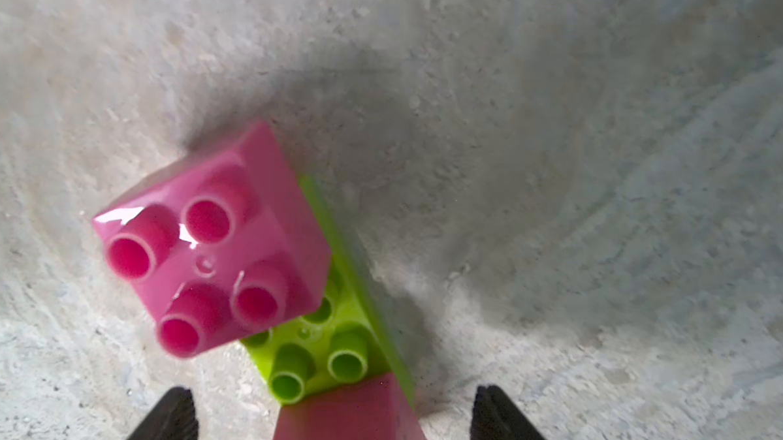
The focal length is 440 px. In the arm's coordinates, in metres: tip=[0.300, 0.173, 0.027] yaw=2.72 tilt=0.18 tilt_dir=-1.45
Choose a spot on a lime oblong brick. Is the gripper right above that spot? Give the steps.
Lime oblong brick: at (320, 344)
Going straight down, the gripper lands at: (330, 412)
Gap right in the picture ~ -0.003 m
Gap up in the picture ~ 0.009 m
Picture right, in the arm's axes = (cos(yaw), sin(yaw)) = (cos(2.72), sin(2.72)) = (-0.912, 0.409)
Picture up, in the arm's axes = (-sin(yaw), cos(yaw)) = (-0.409, -0.912)
Move = gap right * picture right + gap up * picture up = -0.003 * (-0.912, 0.409) + 0.009 * (-0.409, -0.912) = (-0.001, -0.009) m
Target = tip + move = (0.300, 0.173) + (-0.001, -0.009) = (0.299, 0.164) m
Length of the move = sqrt((-0.001)**2 + (-0.009)**2) = 0.009 m
Lined up (within 0.02 m)? 0.009 < 0.02, so yes
